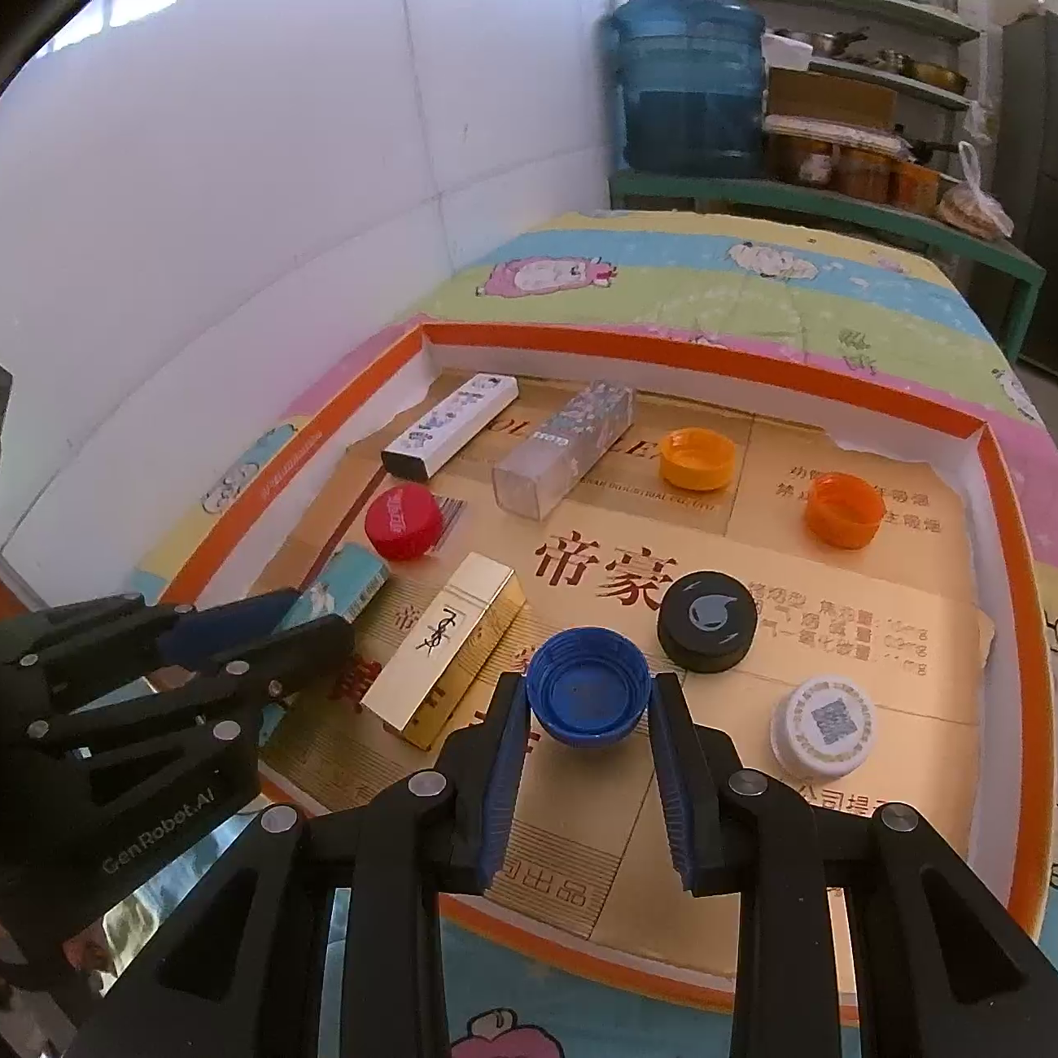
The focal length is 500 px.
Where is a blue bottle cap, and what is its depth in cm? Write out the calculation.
Position in the image: (590, 688)
Edge pixels: (588, 627), (588, 747)
Size in the image = 747 - 627 = 120 px
Real size ≈ 3.0 cm
Depth = focal length * real size / size in the image = 500 * 3.0 / 120 = 12.5 cm
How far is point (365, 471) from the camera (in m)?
0.21
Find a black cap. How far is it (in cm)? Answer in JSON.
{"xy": [706, 620], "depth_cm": 14.2}
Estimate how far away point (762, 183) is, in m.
0.65
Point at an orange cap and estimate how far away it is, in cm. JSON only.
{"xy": [843, 508], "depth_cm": 17.1}
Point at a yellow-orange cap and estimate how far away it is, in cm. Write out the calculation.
Position in the image: (698, 459)
Edge pixels: (658, 460), (736, 460)
Size in the image = 736 - 658 = 78 px
Real size ≈ 3.0 cm
Depth = focal length * real size / size in the image = 500 * 3.0 / 78 = 19.2 cm
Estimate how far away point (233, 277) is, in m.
0.22
